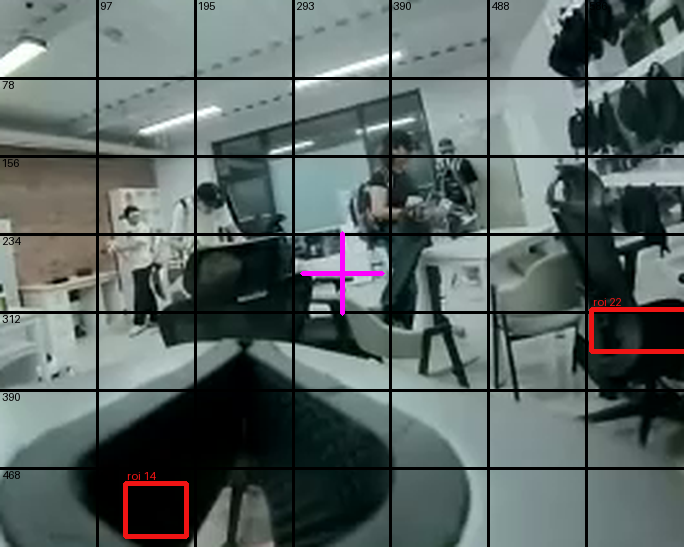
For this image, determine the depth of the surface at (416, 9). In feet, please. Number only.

10.1

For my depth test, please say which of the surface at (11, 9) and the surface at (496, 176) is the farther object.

surface at (496, 176)

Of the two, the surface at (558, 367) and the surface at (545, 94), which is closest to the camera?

surface at (558, 367)

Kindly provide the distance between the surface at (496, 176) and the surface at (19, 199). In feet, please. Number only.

18.3

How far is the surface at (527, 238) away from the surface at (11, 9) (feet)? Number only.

12.3

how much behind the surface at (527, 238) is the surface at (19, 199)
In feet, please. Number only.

3.4

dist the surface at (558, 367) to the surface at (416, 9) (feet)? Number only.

10.1

